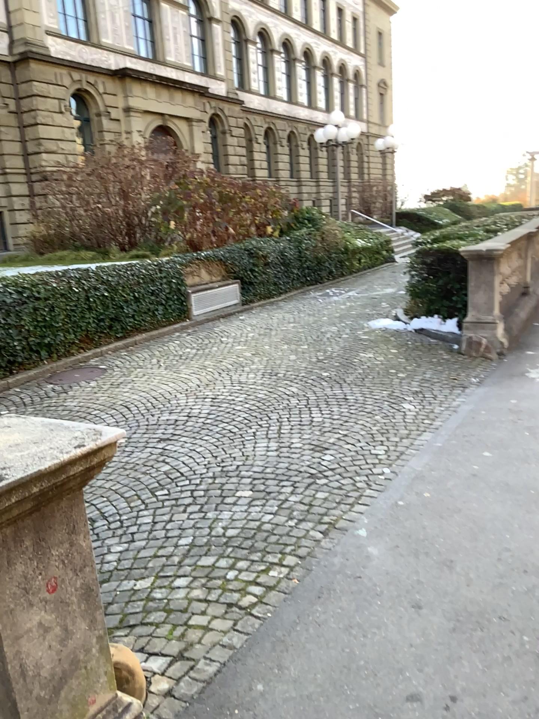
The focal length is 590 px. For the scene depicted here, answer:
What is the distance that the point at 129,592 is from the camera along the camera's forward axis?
2820 mm

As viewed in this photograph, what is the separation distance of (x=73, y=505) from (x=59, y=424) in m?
0.23

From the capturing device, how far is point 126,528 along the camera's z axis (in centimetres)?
359

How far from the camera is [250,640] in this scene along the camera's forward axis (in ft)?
7.86

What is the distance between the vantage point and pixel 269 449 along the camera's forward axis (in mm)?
4676

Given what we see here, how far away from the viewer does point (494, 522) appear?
10.6 ft

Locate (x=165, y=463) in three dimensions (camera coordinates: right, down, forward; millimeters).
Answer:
(-805, 877, 4641)

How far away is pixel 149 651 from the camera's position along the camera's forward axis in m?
2.35

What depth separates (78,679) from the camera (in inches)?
68.0

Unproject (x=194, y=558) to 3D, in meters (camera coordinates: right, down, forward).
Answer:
(-0.39, 1.09, 3.11)

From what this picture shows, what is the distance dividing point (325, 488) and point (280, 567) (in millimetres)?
986

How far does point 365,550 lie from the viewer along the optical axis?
9.92ft

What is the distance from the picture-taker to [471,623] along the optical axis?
7.99 feet

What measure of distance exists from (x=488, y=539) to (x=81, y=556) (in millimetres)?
2208

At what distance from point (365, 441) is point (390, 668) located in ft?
8.18

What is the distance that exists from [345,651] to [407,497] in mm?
1447

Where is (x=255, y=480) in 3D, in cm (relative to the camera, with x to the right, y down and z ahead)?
(-9, 89, 411)
